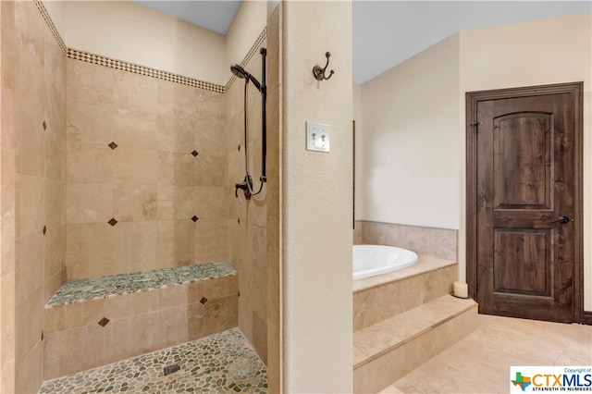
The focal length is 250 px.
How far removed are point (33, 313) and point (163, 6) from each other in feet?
6.91

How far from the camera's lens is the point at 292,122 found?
0.96m

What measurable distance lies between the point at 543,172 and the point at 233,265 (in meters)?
2.80

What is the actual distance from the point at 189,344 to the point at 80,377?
54 cm

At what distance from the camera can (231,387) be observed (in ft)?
4.09

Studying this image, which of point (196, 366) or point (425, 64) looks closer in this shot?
point (196, 366)

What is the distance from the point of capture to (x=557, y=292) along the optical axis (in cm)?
217

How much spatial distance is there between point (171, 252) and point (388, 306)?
1.72 metres

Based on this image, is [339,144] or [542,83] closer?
[339,144]

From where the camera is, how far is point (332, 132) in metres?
1.05

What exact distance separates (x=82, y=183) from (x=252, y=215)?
119cm

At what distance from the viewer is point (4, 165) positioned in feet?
2.59

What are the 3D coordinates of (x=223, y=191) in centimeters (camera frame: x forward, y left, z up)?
(216, 63, 4)

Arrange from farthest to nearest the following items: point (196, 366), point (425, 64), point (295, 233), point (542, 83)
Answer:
point (425, 64) → point (542, 83) → point (196, 366) → point (295, 233)

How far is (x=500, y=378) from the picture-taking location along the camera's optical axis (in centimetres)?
149

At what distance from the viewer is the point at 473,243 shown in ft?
7.86

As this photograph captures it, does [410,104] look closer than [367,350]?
No

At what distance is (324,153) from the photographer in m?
1.03

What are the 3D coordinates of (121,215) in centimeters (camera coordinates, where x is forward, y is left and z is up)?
(180, 126, -13)

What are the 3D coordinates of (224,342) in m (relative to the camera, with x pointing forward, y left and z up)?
(1.62, 0.47, -0.95)

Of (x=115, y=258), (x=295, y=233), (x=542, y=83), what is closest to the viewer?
(x=295, y=233)

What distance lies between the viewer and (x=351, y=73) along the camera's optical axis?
3.65ft

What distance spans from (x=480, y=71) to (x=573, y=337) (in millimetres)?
2367
